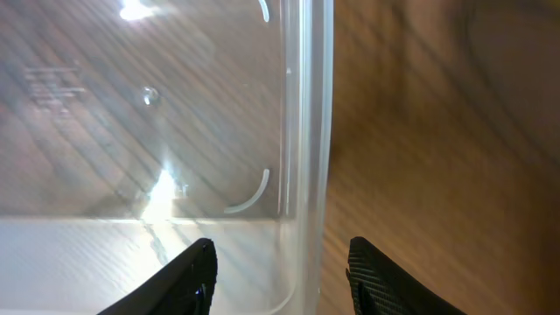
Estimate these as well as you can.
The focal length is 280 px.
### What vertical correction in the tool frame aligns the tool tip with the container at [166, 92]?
Up 3.4 cm.

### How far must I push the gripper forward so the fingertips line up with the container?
10.6 cm.

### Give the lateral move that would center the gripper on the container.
Left 7.0 cm.

